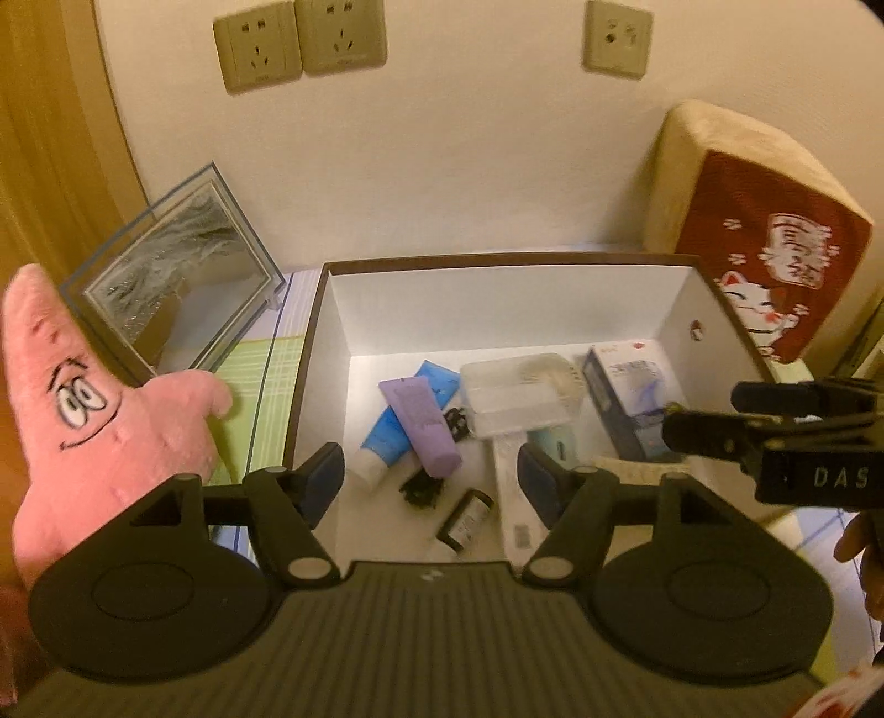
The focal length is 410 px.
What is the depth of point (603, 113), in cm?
39.2
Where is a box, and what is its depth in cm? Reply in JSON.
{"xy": [630, 380], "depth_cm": 32.5}
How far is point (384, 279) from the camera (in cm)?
33.2
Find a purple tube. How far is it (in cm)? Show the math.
Position in the image: (409, 397)
Edges: (406, 434), (443, 413)
Size in pixels = sqrt((443 - 406)**2 + (434 - 413)**2) = 43 px
Physical size ~ 3.3 cm
Distance from the camera = focal length * physical size / size in pixels = 410 * 3.3 / 43 = 31.5 cm
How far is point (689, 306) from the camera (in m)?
0.340
